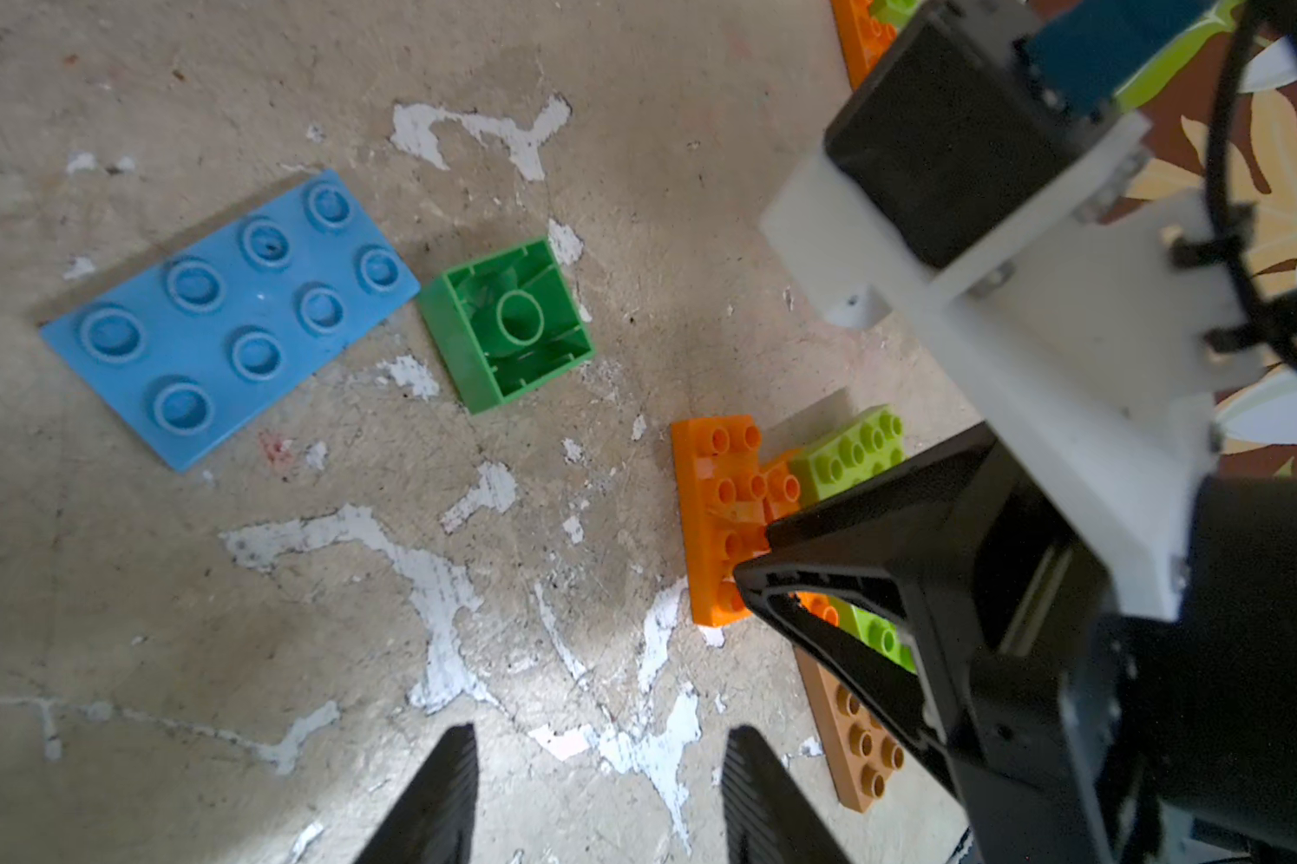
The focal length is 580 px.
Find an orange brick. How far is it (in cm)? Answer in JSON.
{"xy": [715, 446], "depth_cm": 19.3}
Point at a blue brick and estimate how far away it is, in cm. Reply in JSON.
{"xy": [206, 337], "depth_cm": 11.6}
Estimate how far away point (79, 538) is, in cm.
10.9
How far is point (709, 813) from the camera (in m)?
0.189
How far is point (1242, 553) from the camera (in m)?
0.092
